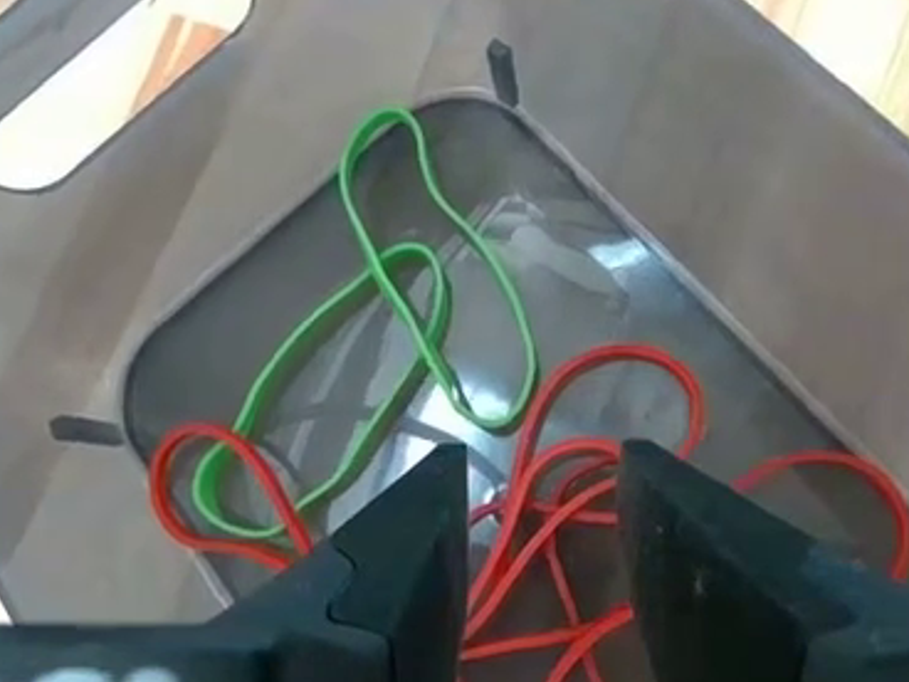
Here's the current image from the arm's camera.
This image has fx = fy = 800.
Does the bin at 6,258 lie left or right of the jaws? Left
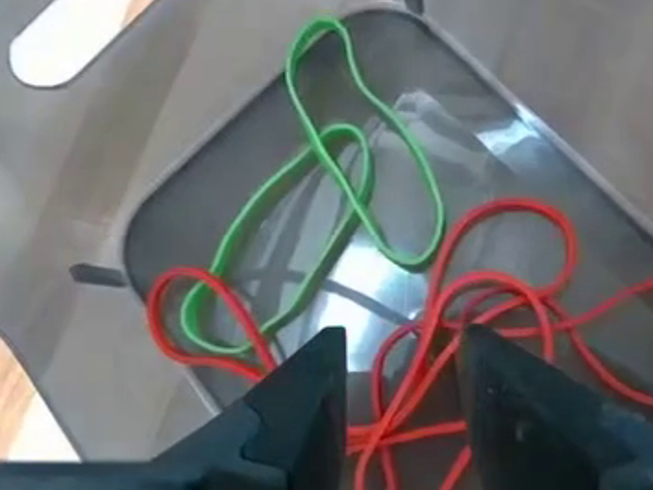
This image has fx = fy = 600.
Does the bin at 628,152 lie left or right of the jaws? Right
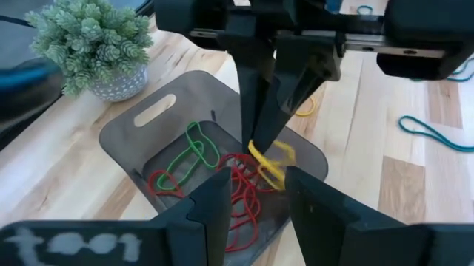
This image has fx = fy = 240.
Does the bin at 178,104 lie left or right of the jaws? Left
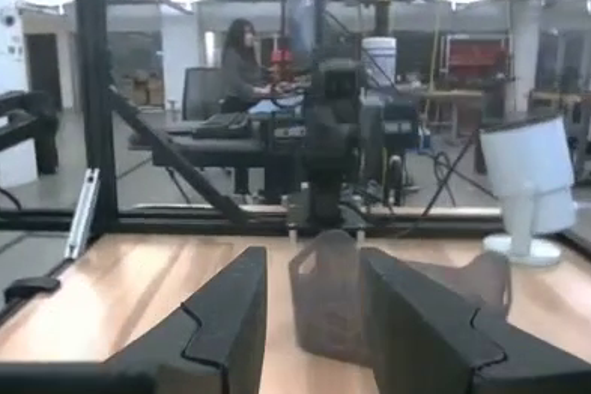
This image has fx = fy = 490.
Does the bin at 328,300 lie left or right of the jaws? Right
